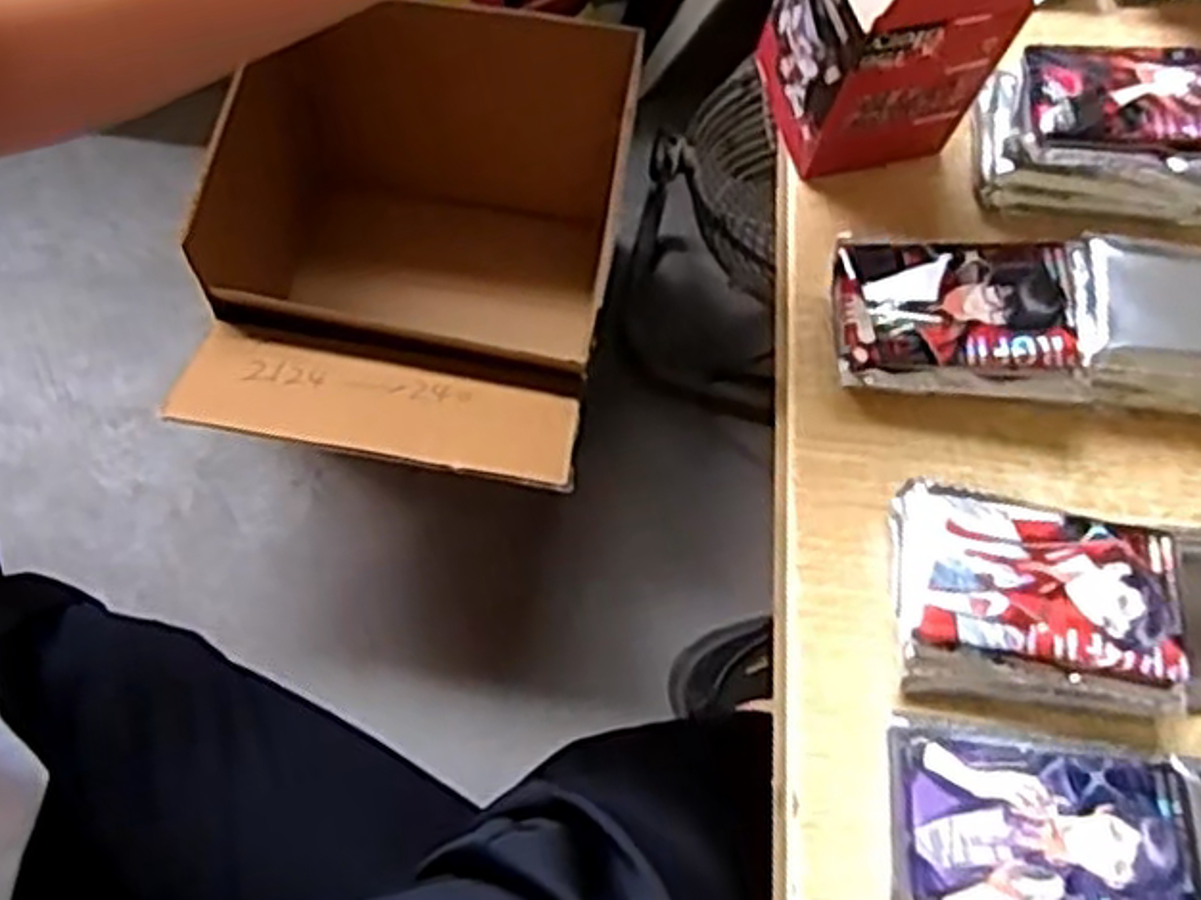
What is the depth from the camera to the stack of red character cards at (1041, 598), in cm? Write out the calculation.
Edges: (892, 600), (1180, 600)
Actual span parallel to the image plane ≈ 10.0 cm
Apparent span = 1180 - 892 = 288 px
Focal length ≈ 1130 px
Distance = focal length × actual span / apparent span = 1130 × 10.0 / 288 = 39.2 cm
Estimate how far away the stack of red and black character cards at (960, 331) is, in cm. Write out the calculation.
Edges: (832, 320), (1077, 323)
Actual span parallel to the image plane ≈ 9.6 cm
Apparent span = √((1077 - 832)² + (323 - 320)²) = 245 px
Distance = focal length × actual span / apparent span = 1130 × 9.6 / 245 = 44.3 cm
